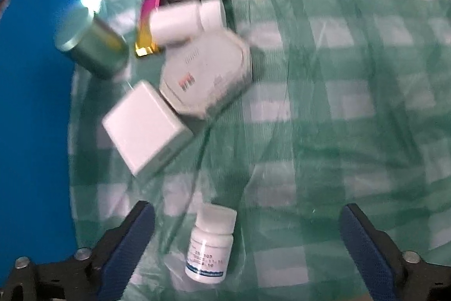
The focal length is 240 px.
Operator: To narrow the gap between the small white pill bottle at column 212, row 249 and the teal can at column 93, row 44 by nudging only the teal can at column 93, row 44, which side of the teal can at column 93, row 44 do you touch, right or left, in the camera's view?
(A) right
(B) left
Robot: (B) left
Operator: Trading the positions of the teal can at column 93, row 44 and the small white pill bottle at column 212, row 249, which of them, the small white pill bottle at column 212, row 249 or the teal can at column 93, row 44, moves to the left?
(A) the small white pill bottle
(B) the teal can
Robot: (A) the small white pill bottle
